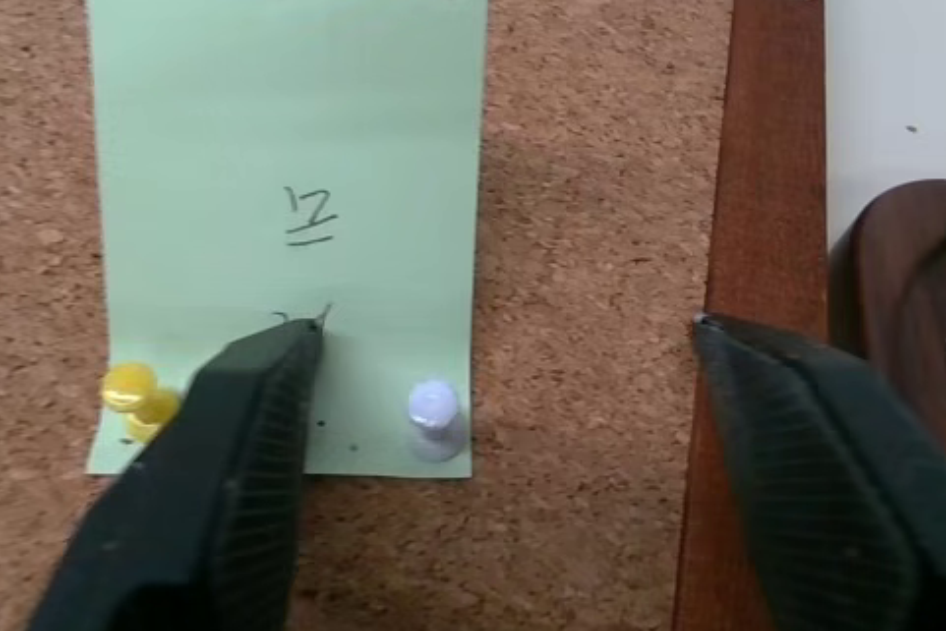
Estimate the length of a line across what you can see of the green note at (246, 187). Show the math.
Physical span ≈ 5.0 cm
Edge pixels: (98, 182), (476, 196)
Span in the image = √((476 − 98)² + (196 − 182)²) = 378 px
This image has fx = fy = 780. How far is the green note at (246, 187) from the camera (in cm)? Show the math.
Depth = focal length × physical span / span in the image = 780 × 5.0 / 378 = 10.3 cm
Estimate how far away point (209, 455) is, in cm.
7.3
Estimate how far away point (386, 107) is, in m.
0.10
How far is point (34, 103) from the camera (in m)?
0.14
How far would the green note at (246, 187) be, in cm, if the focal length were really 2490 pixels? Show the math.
Depth = focal length × physical span / span in the image = 2490 × 5.0 / 378 = 32.9 cm
